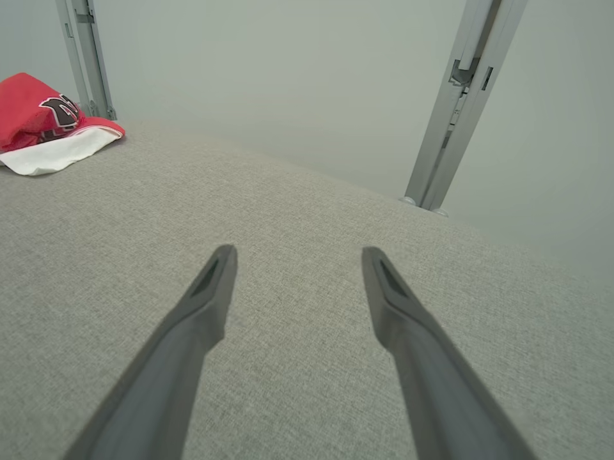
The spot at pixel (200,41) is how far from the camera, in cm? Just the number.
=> 71.8
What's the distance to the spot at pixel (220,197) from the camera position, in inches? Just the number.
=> 12.6
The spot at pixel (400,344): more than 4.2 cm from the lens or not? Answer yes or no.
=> Yes
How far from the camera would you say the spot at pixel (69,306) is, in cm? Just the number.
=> 19.6
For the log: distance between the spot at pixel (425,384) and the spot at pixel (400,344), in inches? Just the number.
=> 0.5
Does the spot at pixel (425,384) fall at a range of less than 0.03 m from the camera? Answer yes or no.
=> No
